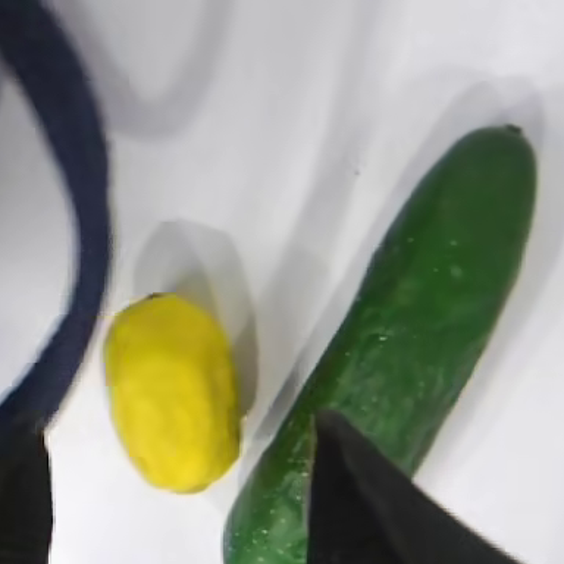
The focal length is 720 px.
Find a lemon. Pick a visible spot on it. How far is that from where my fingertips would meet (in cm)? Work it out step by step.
Where the fingertips would meet: pixel (172, 463), depth ≈ 12.1 cm
Lemon: pixel (168, 354), depth ≈ 26.6 cm
Ahead = object depth - fingertip depth = 26.6 - 12.1 = 14.5 cm
Right of the fingertips ≈ -0.3 cm
Down from the fingertips ≈ -1.0 cm
Straight-line distance = √(ahead² + right² + down²) = √(14.5² + (-0.3)² + (-1.0)²) = 14.5 cm
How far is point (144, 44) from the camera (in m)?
0.29
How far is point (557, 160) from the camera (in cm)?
23.4
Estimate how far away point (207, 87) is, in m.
0.28
